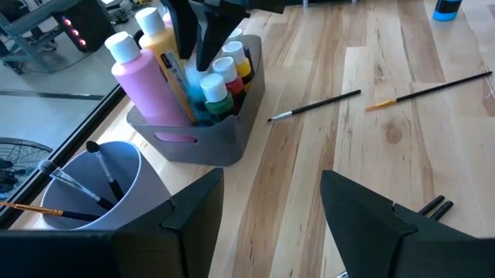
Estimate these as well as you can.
How far ahead along the tool axis is the pink bottle located at x=136, y=72 from the TCP in millimeters?
172
Quick sanity check: is the dark grey tray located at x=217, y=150 closer than 420 millimetres to the end effector tips? (Y/N)
Y
how far left or right do the fingers have to go to be in line with the pink bottle located at x=136, y=72
I need it in millimeters. Count right as positive.
-128
